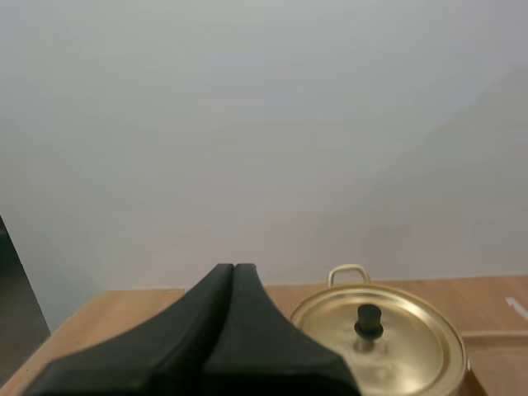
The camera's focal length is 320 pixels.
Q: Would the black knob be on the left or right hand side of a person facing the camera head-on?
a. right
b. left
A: b
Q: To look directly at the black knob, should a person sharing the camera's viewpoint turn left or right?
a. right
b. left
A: a
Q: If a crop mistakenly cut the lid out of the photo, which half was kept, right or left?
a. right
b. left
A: b
